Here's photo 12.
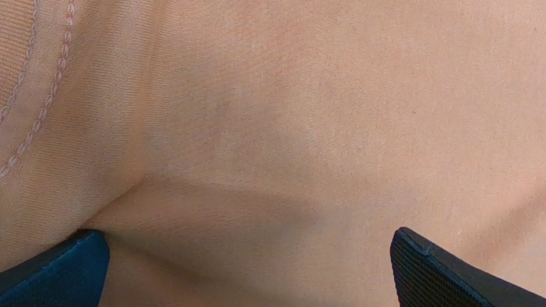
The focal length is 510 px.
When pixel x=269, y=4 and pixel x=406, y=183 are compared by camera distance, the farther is pixel x=406, y=183.
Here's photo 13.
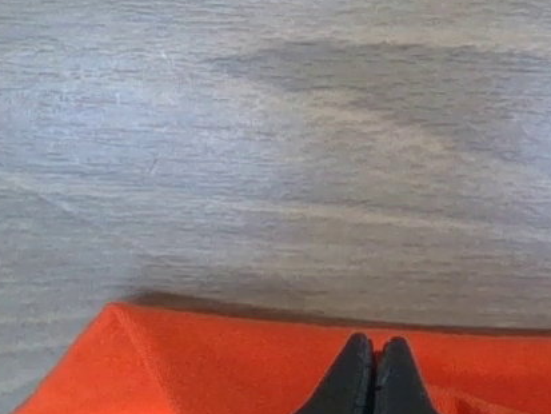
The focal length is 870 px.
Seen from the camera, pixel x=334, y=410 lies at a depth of 4.2 in.
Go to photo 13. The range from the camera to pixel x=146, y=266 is 7.6 in.
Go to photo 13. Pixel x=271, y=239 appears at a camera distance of 7.5 in.
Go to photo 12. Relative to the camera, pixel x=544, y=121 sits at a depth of 8.2 in.
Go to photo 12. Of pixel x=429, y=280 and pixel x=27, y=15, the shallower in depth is pixel x=429, y=280.
